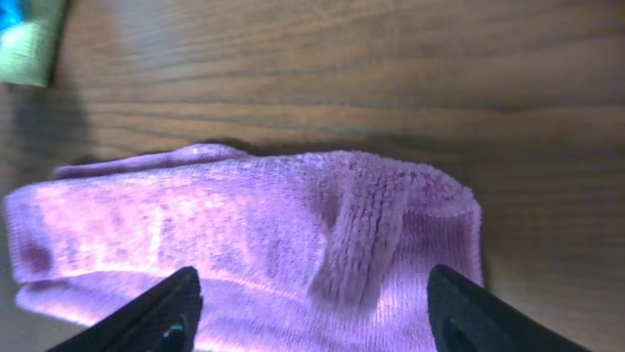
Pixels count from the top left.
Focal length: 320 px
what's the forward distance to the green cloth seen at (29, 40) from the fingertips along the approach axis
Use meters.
0.228 m.
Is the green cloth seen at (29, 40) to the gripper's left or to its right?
That's left.
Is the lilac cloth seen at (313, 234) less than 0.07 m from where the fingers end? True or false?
true
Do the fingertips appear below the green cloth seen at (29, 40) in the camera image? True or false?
True.
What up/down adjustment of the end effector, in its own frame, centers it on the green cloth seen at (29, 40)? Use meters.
The gripper should go 0.064 m up.
